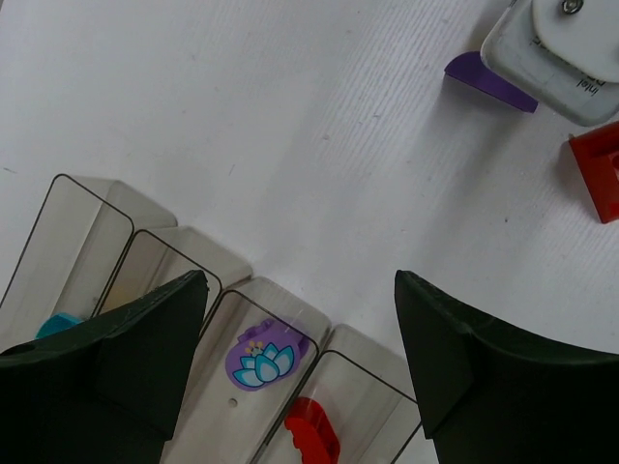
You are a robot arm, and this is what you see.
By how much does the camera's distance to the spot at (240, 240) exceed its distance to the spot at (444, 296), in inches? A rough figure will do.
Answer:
8 inches.
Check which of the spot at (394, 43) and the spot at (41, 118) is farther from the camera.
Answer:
The spot at (41, 118).
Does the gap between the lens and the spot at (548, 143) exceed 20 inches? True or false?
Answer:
False.
